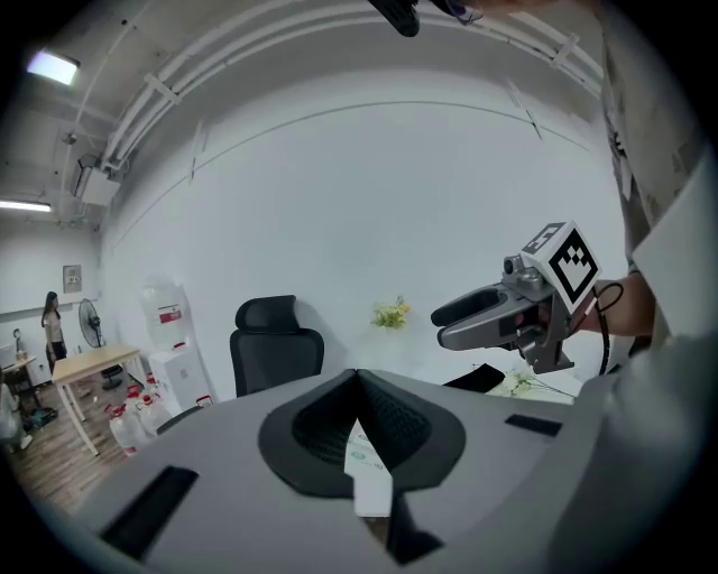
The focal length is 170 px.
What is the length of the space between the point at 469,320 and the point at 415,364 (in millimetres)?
706

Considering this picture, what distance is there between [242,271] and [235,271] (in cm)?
6.0

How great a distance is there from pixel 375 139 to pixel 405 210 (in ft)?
1.34

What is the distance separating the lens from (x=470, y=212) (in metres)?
0.67

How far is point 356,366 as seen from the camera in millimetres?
780

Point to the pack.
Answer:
[365,455]

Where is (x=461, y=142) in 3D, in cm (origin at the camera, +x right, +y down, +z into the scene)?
(53.1, -74.2, 62.9)

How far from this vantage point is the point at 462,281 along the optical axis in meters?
0.69

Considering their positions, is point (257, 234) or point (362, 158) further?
point (257, 234)

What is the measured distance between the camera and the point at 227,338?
33.89 inches

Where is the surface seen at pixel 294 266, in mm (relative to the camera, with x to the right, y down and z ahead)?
(-301, -100, 771)

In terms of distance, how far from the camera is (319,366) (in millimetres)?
637

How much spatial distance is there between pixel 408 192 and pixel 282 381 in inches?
40.00

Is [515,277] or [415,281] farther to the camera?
[415,281]

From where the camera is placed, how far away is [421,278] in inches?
28.03

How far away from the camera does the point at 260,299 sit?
75.7 cm

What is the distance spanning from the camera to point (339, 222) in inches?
28.79
